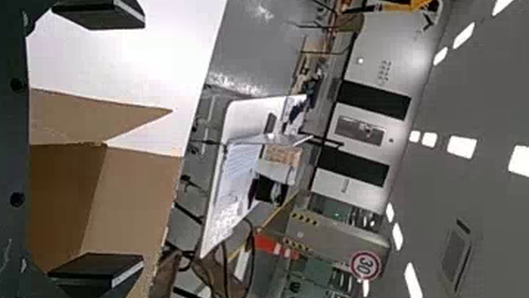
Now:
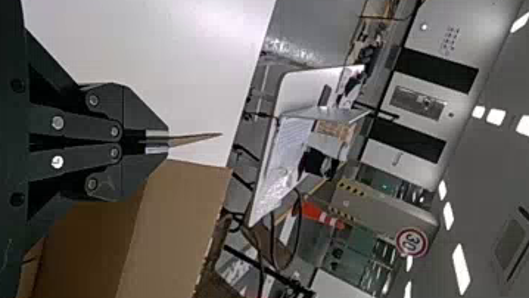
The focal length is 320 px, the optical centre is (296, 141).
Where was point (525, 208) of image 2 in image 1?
[461, 220]
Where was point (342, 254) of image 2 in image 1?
[299, 287]
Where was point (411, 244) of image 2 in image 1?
[366, 267]
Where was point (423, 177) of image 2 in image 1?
[371, 202]
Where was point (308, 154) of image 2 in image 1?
[257, 180]
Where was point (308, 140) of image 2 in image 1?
[256, 167]
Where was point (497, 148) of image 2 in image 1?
[433, 167]
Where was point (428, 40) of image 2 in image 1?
[364, 72]
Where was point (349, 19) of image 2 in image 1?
[291, 54]
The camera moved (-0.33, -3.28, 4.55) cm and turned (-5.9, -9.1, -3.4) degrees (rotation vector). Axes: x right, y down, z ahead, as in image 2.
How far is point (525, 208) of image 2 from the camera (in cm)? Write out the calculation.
Same point in image 1: (461, 220)
Lens distortion: small
Corrected for the turn = (461, 220) rotated by (5.9, 9.1, 3.4) degrees = (522, 204)
Shift in y = 204 - 208 = -4 px, too small to triangulate
Estimated depth ≈ 374.2 cm
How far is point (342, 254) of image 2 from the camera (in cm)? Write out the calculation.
Same point in image 1: (299, 287)
Lens distortion: small
Corrected for the turn = (299, 287) rotated by (5.9, 9.1, 3.4) degrees = (342, 252)
Shift in y = 252 - 254 = -2 px, too small to triangulate
Estimated depth ≈ 1085.7 cm
